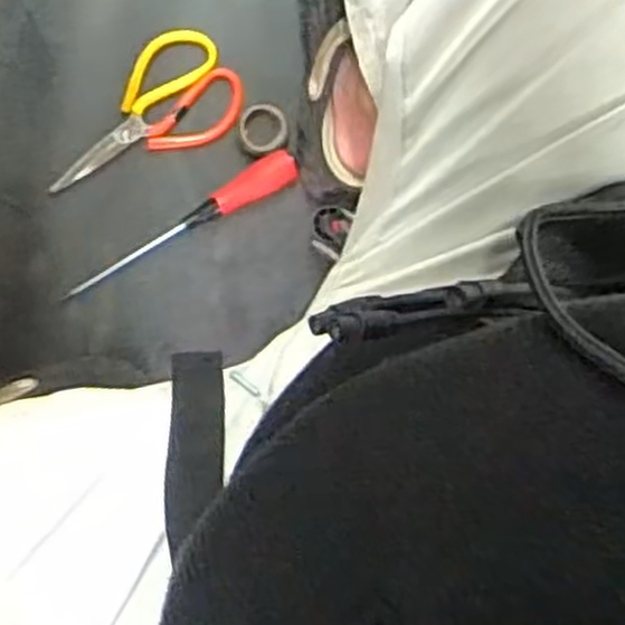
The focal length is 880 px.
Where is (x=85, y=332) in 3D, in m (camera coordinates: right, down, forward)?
(-0.219, 0.019, 0.830)

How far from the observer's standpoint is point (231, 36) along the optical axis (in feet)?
2.701

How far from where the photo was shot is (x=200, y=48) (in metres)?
0.807

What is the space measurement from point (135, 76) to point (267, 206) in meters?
0.177

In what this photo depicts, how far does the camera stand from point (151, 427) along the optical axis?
50.2 centimetres

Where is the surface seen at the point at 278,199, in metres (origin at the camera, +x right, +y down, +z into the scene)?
(-0.033, -0.109, 0.840)

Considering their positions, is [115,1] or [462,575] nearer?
[462,575]

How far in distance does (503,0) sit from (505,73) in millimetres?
38

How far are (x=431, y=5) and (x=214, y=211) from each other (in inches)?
15.30

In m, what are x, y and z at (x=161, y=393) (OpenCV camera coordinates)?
(-0.092, 0.048, 0.534)

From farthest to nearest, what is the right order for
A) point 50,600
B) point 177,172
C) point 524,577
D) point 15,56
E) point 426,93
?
point 177,172, point 15,56, point 426,93, point 50,600, point 524,577

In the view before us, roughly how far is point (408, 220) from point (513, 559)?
306mm

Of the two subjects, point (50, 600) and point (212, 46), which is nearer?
point (50, 600)

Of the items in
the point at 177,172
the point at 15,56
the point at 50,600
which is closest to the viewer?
the point at 50,600

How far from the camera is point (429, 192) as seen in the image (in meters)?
0.526

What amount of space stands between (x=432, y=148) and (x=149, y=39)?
39.4 cm

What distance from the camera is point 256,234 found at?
848 mm

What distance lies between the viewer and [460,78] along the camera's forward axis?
49.1cm

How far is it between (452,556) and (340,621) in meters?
0.044

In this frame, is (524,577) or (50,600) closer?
(524,577)

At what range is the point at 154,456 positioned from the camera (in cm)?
48.2

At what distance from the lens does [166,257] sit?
0.839m

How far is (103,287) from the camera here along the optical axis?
2.717ft
